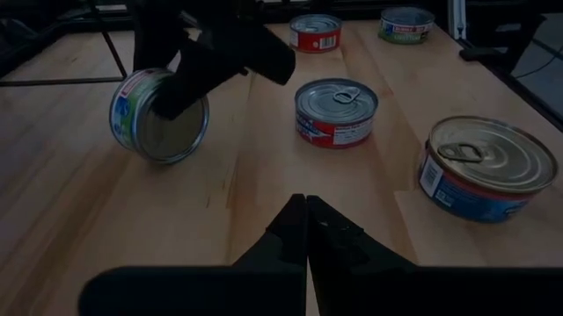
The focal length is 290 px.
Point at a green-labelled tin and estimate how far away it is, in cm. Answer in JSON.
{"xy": [407, 22], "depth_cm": 45.3}
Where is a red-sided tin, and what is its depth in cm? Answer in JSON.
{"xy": [335, 101], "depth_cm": 28.9}
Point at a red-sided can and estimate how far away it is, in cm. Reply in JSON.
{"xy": [315, 27], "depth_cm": 44.8}
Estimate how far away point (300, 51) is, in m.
0.46
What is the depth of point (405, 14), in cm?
47.1
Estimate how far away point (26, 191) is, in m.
0.26
